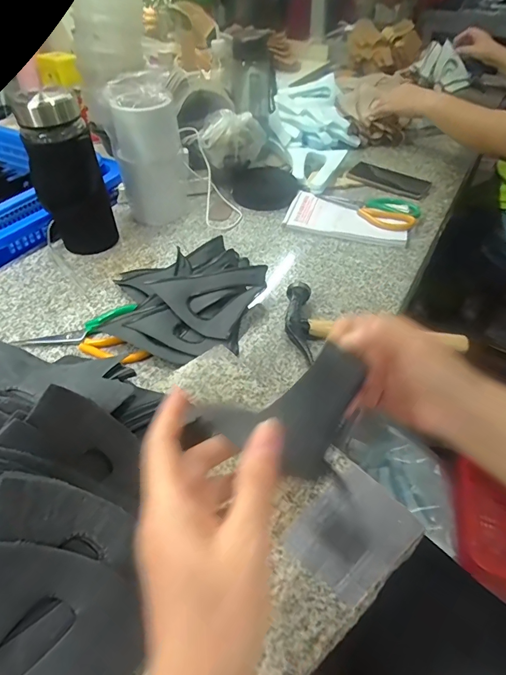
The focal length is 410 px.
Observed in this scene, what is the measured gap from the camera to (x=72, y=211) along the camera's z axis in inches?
25.60

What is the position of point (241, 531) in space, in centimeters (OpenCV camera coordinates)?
(-0.6, 9.5, 19.9)

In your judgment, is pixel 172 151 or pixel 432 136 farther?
pixel 432 136

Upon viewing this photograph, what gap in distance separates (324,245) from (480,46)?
99.3 cm

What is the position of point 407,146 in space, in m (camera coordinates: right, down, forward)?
(0.371, -0.457, 0.969)

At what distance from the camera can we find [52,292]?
62.1 cm

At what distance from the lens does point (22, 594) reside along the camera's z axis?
26.0 cm

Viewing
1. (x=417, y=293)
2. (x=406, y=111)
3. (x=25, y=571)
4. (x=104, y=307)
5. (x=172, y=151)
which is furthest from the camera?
(x=417, y=293)

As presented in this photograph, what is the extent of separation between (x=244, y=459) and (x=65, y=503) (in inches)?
5.69

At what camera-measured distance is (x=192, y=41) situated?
122.0cm

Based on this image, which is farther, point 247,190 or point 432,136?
point 432,136

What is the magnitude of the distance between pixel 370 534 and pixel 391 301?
1.169ft

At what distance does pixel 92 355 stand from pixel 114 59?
0.61 metres

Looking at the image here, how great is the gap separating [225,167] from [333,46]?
995mm

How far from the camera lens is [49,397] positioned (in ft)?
0.97

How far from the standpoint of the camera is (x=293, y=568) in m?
0.32

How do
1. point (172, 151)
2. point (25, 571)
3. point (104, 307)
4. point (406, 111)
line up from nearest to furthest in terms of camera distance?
point (25, 571)
point (104, 307)
point (172, 151)
point (406, 111)

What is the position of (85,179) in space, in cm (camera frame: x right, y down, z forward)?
(-25.8, -24.3, 62.5)

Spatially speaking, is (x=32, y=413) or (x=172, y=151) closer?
(x=32, y=413)

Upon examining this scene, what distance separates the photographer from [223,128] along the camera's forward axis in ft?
2.46

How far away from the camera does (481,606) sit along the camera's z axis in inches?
18.00

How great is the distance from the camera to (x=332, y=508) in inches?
13.77

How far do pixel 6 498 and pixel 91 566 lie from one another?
74mm
